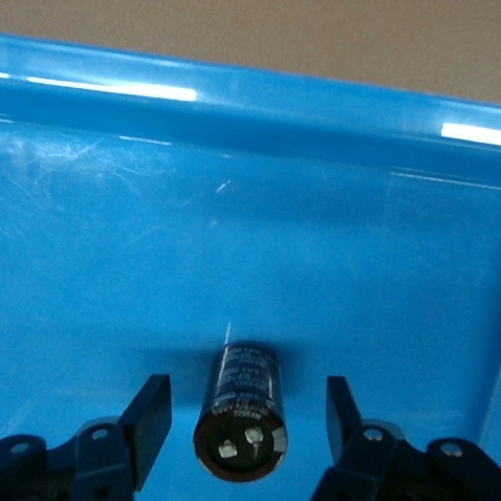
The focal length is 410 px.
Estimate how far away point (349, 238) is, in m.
0.162
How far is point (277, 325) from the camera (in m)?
0.170
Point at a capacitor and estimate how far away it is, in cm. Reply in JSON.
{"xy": [240, 440], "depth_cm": 12.8}
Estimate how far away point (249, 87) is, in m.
0.122
